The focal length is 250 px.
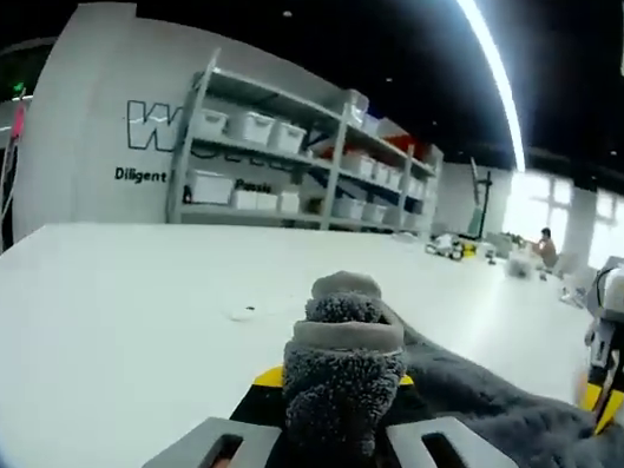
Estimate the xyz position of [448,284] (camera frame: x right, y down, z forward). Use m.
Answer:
(0.346, 0.125, 0.558)

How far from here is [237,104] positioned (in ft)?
7.470

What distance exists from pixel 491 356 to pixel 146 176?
8.365ft

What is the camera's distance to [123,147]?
5.554 ft

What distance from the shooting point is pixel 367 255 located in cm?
75.9

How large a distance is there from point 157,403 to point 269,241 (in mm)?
623

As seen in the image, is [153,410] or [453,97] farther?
[453,97]

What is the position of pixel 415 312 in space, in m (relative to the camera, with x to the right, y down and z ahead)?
(0.161, 0.122, 0.352)

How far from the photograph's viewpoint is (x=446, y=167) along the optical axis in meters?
5.283

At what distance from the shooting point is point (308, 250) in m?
0.692

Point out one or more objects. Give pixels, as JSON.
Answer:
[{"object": "white table", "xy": [100, 310]}, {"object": "grey towel", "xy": [500, 422]}]

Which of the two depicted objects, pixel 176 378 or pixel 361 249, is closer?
pixel 176 378

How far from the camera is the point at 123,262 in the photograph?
342mm

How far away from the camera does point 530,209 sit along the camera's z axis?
4.055 metres

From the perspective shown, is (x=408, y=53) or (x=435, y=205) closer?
(x=408, y=53)

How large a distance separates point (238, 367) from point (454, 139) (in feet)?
17.733

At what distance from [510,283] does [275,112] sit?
8.682ft

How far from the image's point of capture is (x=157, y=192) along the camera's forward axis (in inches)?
80.02
